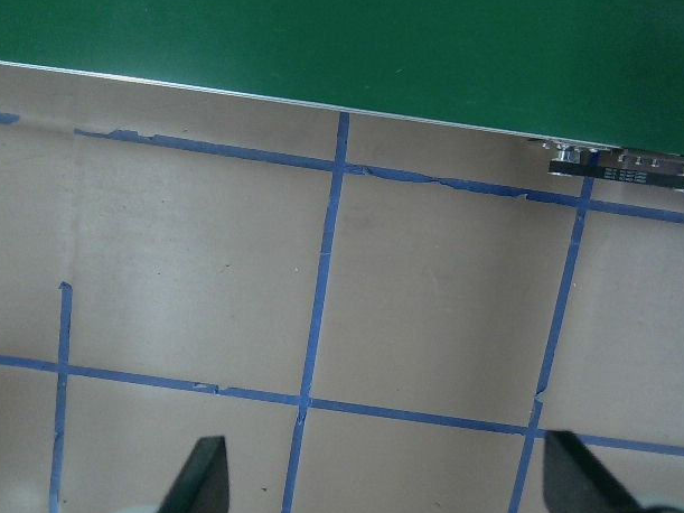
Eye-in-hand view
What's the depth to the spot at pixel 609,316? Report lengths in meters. 0.52 meters
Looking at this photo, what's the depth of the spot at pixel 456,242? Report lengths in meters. 0.51 meters
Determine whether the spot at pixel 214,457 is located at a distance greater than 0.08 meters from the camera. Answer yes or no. Yes
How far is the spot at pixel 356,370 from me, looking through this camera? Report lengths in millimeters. 531 millimeters
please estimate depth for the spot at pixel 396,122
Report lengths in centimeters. 49 centimeters
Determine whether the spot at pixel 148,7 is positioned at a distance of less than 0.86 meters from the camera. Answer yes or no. Yes
